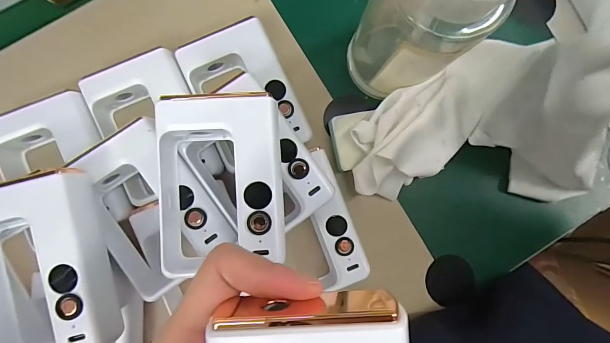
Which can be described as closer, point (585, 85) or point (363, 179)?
point (585, 85)

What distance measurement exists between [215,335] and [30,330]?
161 millimetres

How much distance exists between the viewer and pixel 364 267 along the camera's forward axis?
239mm

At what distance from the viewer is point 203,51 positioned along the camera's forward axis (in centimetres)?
24.3

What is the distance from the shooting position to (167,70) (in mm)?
237

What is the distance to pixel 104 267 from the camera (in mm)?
190

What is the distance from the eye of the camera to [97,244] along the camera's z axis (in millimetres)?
187

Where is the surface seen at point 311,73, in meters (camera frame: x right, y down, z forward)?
(0.005, -0.075, 0.270)

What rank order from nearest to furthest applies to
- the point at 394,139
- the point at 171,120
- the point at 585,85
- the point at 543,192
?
the point at 585,85, the point at 171,120, the point at 394,139, the point at 543,192

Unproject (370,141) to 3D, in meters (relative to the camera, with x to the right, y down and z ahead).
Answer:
(0.045, -0.021, 0.243)

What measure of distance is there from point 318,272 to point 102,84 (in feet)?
0.646

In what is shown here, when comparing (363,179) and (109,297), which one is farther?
(363,179)

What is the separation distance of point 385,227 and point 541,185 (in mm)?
125

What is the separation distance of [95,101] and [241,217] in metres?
0.139

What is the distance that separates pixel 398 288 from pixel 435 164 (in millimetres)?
94

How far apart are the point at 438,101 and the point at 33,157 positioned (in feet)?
0.974

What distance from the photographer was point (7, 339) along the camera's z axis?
0.185 m

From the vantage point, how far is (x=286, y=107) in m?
0.241

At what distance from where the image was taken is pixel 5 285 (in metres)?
0.193

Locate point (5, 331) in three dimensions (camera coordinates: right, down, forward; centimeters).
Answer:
(-15.8, 8.4, 18.6)

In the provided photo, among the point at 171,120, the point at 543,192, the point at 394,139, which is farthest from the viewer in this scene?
the point at 543,192

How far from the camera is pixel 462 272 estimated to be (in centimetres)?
27.1

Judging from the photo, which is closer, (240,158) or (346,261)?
(240,158)
